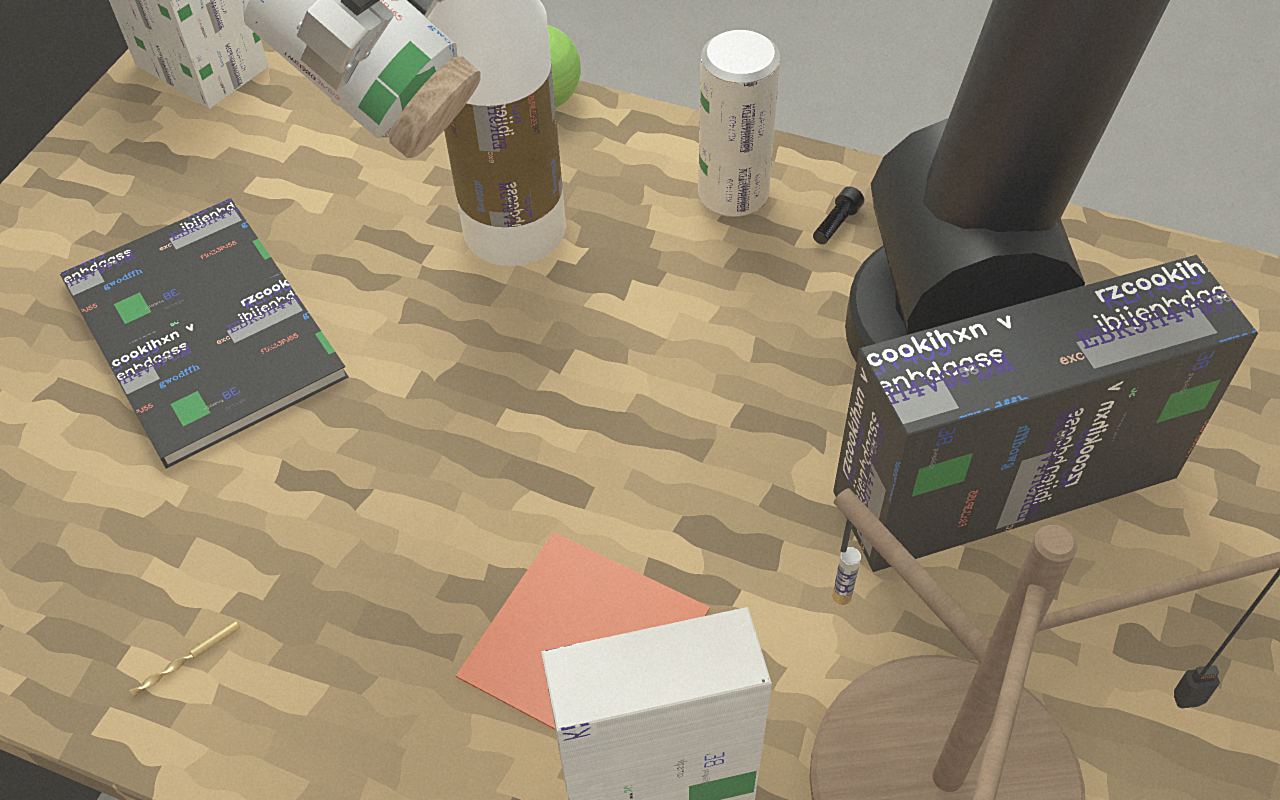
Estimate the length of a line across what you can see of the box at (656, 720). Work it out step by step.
Physical size ≈ 9.4 cm
Endpoints: (557, 738), (768, 700)
Apparent size = √((768 − 557)² + (738 − 700)²) = 214 px
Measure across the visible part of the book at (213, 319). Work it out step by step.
Physical size ≈ 13.1 cm
Endpoints: (114, 374), (286, 280)
Apparent size = √((286 − 114)² + (374 − 280)²) = 196 px
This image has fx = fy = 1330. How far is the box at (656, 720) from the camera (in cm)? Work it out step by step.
Distance from the camera = focal length × physical size ÷ apparent size = 1330 × 9.4 ÷ 214 = 58.4 cm
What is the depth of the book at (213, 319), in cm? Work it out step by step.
Distance from the camera = focal length × physical size ÷ apparent size = 1330 × 13.1 ÷ 196 = 88.9 cm
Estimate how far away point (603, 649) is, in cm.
58.1
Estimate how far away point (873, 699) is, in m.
0.742
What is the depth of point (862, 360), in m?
0.722
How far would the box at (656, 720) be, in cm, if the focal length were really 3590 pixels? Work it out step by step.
Distance from the camera = focal length × physical size ÷ apparent size = 3590 × 9.4 ÷ 214 = 157.7 cm
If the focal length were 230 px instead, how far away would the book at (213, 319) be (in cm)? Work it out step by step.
Distance from the camera = focal length × physical size ÷ apparent size = 230 × 13.1 ÷ 196 = 15.4 cm
